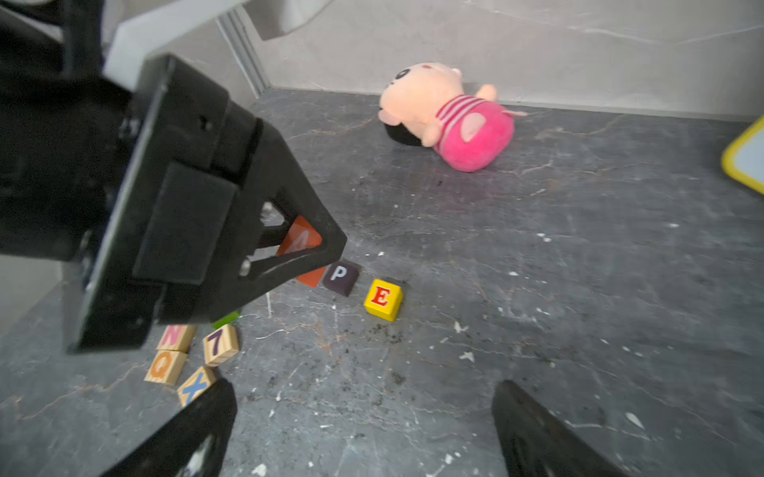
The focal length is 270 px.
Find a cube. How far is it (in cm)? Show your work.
Pixel: (340, 277)
Edge pixels: (333, 291), (347, 263)
Size in the image = sqrt((347 - 333)^2 + (291 - 263)^2) = 31 px
Actual size ≈ 3.2 cm
Depth = focal length * actual size / size in the image = 270 * 3.2 / 31 = 27.9 cm
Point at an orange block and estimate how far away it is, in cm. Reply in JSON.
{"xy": [303, 237], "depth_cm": 14.4}
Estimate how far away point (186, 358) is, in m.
0.30
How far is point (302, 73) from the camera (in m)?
0.61
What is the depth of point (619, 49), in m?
0.33
